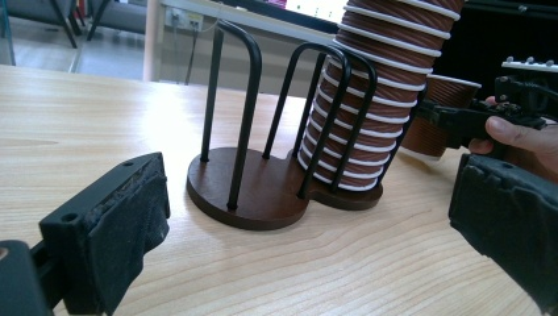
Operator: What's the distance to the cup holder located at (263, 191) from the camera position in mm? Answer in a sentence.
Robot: That's 239 mm.
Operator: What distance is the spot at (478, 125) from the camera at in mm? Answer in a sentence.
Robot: The camera is 330 mm from the spot at (478, 125).
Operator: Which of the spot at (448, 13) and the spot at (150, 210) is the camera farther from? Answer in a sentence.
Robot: The spot at (448, 13) is the farther one.
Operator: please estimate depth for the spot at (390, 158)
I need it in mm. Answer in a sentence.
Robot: That's 284 mm.
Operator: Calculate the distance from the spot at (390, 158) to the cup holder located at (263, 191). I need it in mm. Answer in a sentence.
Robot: That's roughly 134 mm.
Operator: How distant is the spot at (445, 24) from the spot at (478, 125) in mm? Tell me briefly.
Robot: Around 177 mm.
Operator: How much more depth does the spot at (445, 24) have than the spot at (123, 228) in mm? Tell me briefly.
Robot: 137 mm, approximately.
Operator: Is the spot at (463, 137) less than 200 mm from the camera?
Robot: no
